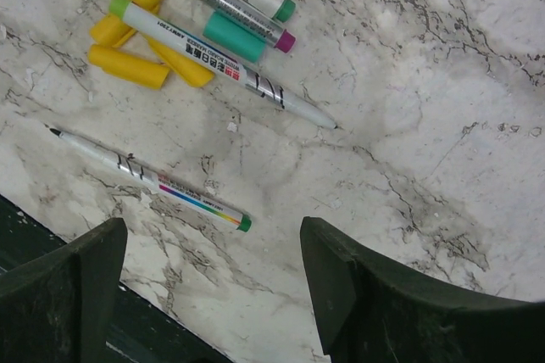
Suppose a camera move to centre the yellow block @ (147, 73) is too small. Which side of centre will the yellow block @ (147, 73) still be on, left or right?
Left

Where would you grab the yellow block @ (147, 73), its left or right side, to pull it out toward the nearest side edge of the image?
Left

